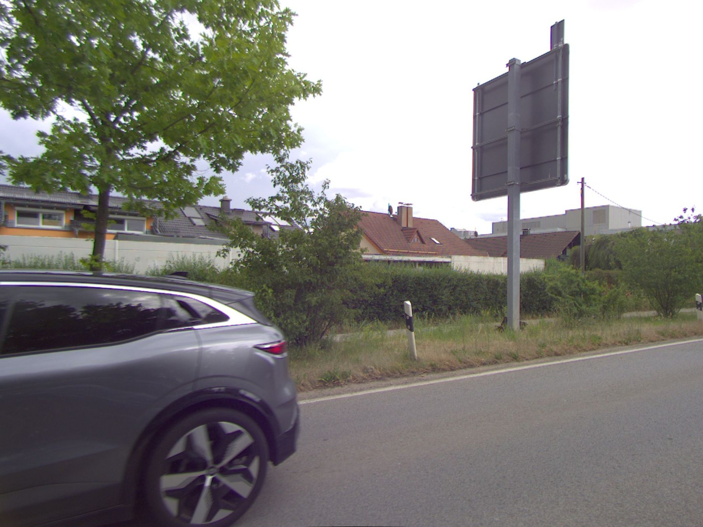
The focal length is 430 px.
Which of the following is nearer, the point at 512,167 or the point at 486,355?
the point at 486,355

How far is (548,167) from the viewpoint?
11.6 metres

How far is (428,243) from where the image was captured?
41.6 meters

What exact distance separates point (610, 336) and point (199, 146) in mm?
9356

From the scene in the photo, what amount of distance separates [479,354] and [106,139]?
6.73 m

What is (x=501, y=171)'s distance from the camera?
13.1m

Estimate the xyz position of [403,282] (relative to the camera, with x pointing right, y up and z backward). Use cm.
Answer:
(185, -65, -1540)

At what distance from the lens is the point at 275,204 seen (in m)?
7.71

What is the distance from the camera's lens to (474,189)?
13862 mm

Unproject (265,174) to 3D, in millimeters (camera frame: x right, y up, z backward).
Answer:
(-1414, 1414, -7195)

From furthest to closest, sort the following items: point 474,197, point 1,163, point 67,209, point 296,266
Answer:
point 67,209 > point 474,197 > point 296,266 > point 1,163

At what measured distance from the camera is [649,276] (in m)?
15.0

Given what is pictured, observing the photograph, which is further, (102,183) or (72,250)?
(72,250)

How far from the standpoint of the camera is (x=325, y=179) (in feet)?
26.7

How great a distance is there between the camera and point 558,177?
11323mm

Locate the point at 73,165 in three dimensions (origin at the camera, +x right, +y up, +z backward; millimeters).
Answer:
(-3576, 1209, -5645)

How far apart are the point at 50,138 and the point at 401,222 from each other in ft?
127

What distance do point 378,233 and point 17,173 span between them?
3464 centimetres

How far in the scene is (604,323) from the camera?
11.4 m

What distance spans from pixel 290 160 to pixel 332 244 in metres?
1.54

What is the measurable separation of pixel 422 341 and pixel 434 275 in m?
6.85

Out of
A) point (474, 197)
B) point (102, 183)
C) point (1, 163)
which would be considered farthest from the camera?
point (474, 197)

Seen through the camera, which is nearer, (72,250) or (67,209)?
(72,250)
